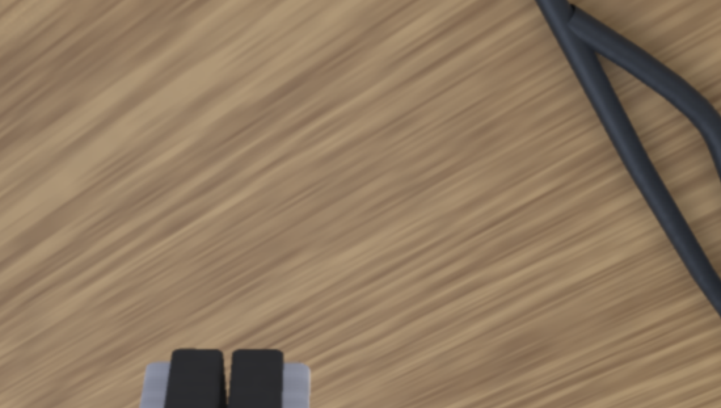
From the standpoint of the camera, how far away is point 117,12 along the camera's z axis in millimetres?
197

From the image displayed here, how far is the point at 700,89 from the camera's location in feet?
0.711

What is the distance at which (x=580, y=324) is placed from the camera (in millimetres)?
265

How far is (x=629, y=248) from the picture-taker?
9.74 inches

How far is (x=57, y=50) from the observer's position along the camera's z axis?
20.2 centimetres

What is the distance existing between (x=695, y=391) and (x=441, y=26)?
149 millimetres

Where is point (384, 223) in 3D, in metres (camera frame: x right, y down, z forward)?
(0.006, 0.005, 0.238)

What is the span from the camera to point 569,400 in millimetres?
286

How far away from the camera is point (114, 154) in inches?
8.67

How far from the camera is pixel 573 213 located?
239 millimetres

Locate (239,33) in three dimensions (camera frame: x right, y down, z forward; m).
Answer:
(-0.026, -0.037, 0.201)

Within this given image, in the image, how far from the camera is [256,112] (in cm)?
21.5

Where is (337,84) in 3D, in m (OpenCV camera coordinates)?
(-0.005, -0.027, 0.211)
